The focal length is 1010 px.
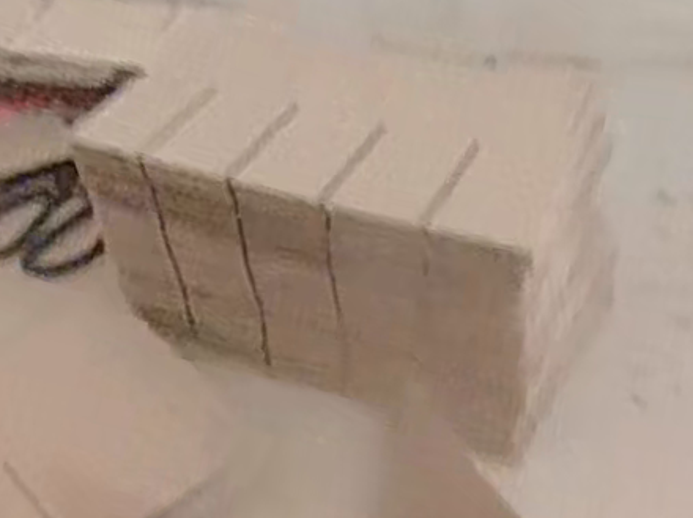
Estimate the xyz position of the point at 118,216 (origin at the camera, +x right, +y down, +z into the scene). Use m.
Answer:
(-0.148, -0.028, 0.666)

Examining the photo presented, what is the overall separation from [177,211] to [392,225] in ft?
0.49

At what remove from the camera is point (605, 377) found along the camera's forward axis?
25.81 inches

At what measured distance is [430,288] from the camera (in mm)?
562

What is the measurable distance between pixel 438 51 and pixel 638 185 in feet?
0.92

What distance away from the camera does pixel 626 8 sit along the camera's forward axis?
3.158 ft

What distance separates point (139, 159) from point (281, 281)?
4.40 inches

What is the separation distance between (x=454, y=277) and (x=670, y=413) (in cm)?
19.0

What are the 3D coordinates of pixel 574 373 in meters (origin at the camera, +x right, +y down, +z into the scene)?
(0.148, 0.075, 0.659)

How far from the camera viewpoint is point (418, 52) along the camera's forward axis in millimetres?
1006

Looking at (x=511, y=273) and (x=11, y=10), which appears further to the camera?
(x=11, y=10)

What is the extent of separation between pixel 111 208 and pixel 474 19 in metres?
0.48

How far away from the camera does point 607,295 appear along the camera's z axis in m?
0.71

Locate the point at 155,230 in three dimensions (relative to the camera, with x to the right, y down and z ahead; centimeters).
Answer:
(-12.3, -1.8, 65.4)

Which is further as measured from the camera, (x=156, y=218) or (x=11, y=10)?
(x=11, y=10)

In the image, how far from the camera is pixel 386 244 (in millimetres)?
559

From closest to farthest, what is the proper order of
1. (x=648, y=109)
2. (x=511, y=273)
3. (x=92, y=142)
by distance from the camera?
(x=511, y=273) < (x=92, y=142) < (x=648, y=109)

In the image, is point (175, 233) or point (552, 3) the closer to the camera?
point (175, 233)

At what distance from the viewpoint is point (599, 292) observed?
0.69 meters

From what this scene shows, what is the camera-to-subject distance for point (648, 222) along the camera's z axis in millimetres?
784

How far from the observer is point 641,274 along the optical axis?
0.74 m

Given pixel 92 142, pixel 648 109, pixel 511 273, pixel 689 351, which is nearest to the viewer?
pixel 511 273

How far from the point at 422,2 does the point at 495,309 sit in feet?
1.75
